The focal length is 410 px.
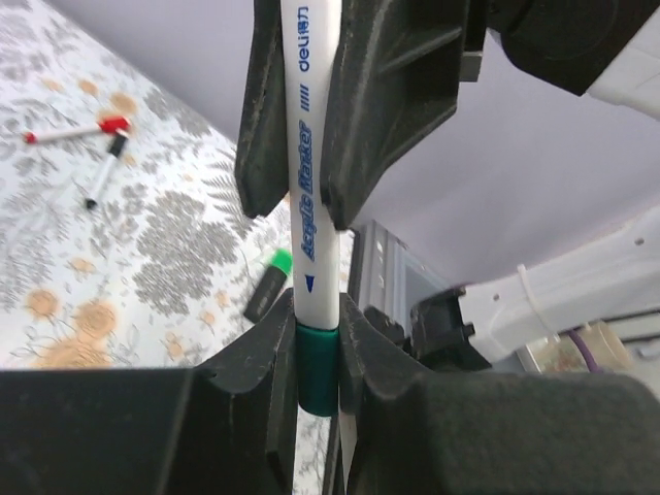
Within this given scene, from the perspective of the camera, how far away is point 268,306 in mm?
426

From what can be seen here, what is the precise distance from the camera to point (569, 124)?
0.543 m

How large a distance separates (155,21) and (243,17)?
0.122 meters

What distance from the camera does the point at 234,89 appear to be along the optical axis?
0.568 m

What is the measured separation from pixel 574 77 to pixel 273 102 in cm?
17.5

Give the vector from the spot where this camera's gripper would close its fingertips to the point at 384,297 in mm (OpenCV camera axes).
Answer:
(92, 49, 440)

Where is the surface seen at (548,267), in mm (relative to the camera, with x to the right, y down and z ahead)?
(207, 15, 368)

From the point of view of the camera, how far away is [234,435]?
0.050 m

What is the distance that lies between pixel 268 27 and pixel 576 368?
0.837 meters

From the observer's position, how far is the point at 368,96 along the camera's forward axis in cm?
8.5

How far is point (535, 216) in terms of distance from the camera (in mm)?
643

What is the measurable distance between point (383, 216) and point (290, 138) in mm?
611

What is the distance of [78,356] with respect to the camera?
0.294 meters

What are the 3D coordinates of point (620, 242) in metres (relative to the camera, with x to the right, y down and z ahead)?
(0.250, -0.007, 0.334)

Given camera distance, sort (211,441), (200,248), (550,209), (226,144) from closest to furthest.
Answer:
(211,441), (200,248), (226,144), (550,209)

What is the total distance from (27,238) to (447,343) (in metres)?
0.375

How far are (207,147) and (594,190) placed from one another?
22.12 inches

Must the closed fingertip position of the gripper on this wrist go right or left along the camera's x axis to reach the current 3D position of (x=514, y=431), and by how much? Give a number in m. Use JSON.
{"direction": "right", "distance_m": 0.016}

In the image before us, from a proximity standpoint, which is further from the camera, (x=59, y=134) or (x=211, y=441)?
(x=59, y=134)

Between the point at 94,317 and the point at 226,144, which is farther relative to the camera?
the point at 226,144

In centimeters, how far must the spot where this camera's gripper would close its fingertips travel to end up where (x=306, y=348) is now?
4.1

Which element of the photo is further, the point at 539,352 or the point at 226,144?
the point at 539,352

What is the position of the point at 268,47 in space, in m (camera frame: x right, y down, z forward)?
(-0.012, -0.046, 0.091)

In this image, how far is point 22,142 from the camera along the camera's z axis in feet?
1.159

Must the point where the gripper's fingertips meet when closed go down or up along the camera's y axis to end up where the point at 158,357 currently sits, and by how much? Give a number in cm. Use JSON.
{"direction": "down", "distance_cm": 6.9}

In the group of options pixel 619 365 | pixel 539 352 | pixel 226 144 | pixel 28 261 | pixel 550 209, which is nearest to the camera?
pixel 28 261

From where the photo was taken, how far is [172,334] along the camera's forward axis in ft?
1.148
